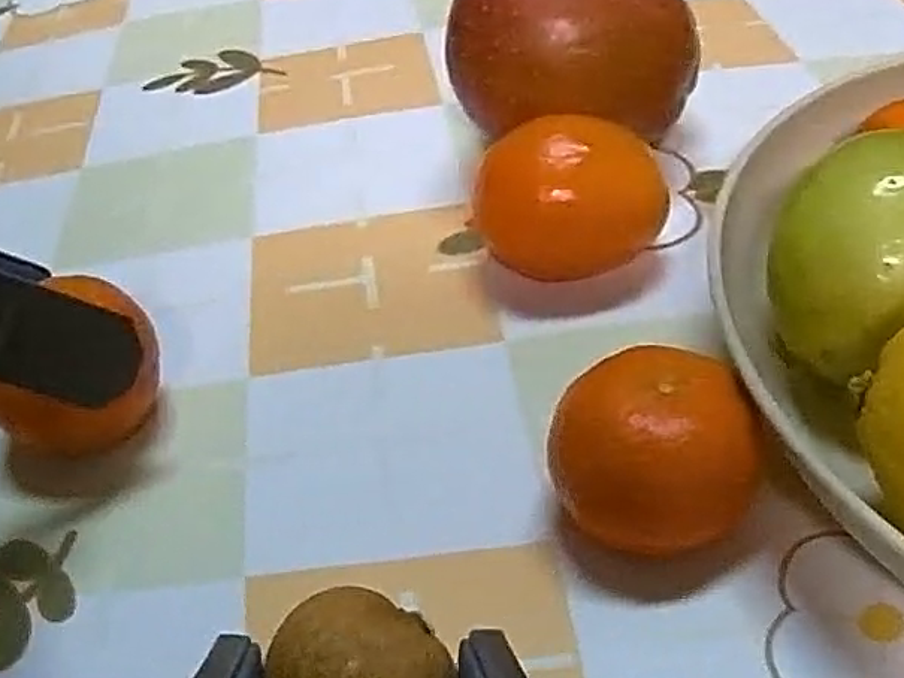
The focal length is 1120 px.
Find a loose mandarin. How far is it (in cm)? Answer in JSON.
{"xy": [652, 453], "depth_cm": 17.1}
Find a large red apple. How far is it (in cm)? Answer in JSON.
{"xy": [567, 27], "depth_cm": 23.8}
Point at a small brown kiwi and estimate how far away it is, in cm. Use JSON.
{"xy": [362, 677], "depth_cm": 13.4}
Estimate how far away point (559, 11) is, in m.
0.24
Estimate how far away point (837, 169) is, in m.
0.18
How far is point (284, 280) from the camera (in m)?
0.27
